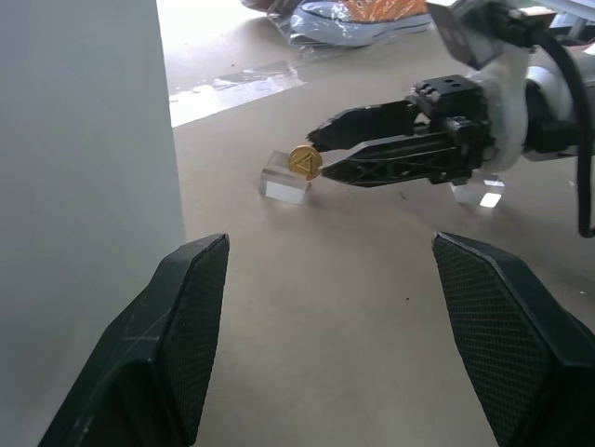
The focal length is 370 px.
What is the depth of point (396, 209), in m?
0.23
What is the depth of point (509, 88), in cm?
19.5
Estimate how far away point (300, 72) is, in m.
0.38
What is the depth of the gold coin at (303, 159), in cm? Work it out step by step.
Physical size ≈ 2.1 cm
Opposite edges: (290, 153), (318, 167)
Apparent size = √((318 − 290)² + (167 − 153)²) = 31 px
Distance from the camera = focal length × physical size ÷ apparent size = 370 × 2.1 ÷ 31 = 25.1 cm
